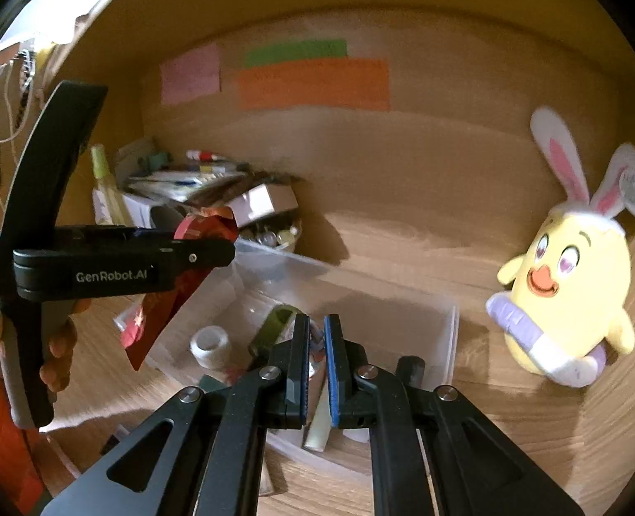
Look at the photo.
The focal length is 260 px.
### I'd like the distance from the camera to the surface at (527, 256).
The camera is 21.4 cm from the surface at (527, 256).

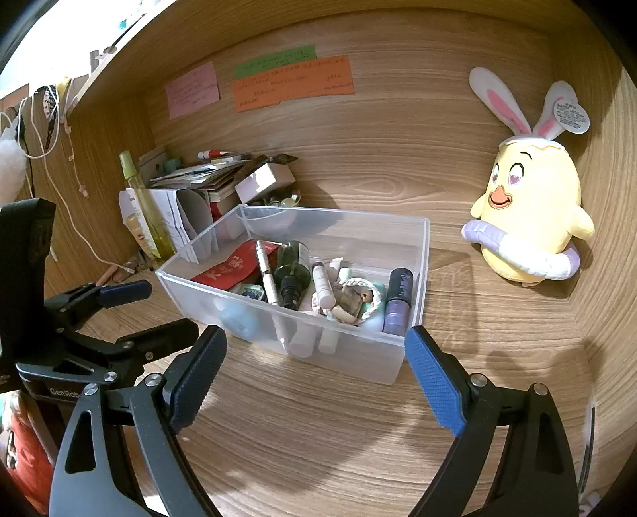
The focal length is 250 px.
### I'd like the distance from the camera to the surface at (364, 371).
The camera is 18.1 cm from the surface at (364, 371).

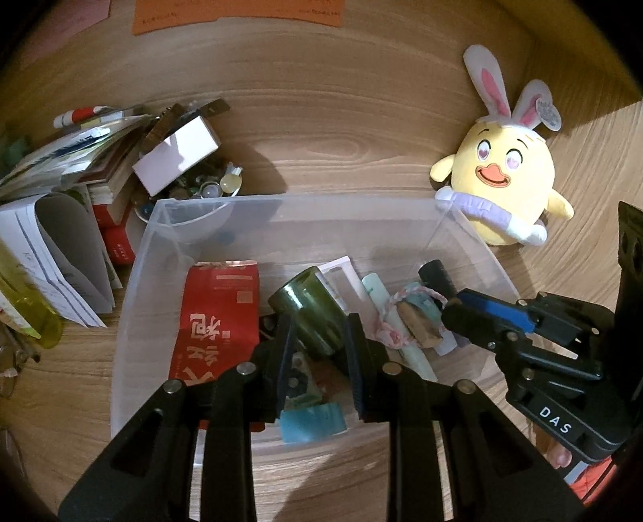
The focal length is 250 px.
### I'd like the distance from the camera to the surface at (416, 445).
The camera is 4.5 cm from the surface at (416, 445).

